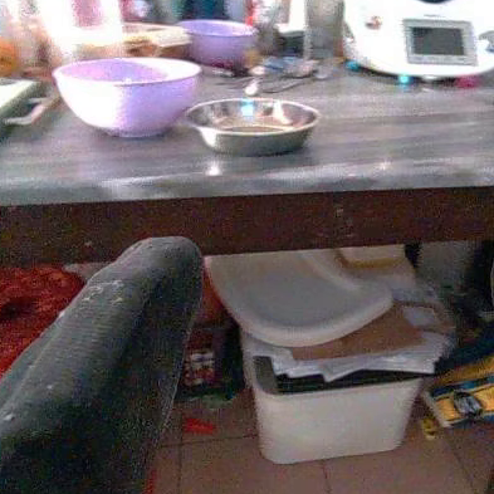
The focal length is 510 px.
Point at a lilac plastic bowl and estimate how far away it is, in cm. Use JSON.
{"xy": [125, 96], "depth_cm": 46.0}
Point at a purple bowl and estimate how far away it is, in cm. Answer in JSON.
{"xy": [219, 42], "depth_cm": 82.7}
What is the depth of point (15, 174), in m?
0.430
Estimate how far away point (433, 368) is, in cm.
92.4
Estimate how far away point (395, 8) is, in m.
0.818
